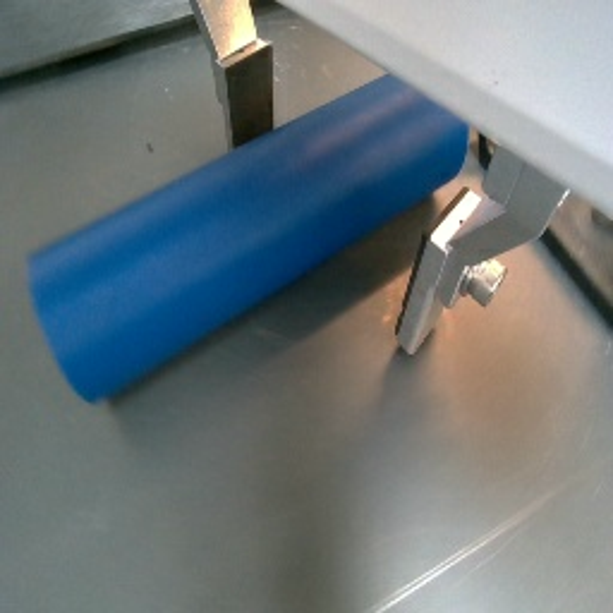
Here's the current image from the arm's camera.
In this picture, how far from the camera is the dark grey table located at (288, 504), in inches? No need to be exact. Approximately 4 in.
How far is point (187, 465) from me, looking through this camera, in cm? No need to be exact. Approximately 12 cm.
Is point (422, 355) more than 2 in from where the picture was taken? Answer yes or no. Yes.
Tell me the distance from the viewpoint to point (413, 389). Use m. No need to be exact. Approximately 0.13 m.
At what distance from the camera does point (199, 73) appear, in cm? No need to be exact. Approximately 22 cm.
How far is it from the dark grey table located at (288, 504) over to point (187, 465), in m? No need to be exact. Approximately 0.03 m.
